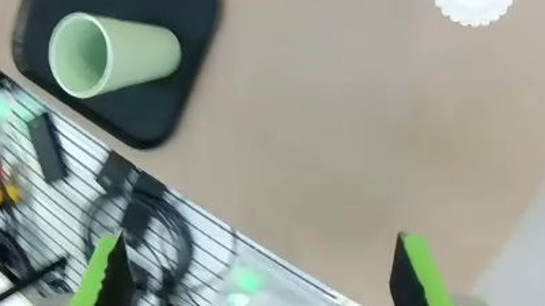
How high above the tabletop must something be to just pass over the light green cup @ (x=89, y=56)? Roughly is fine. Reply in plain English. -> It reaches 163 mm.
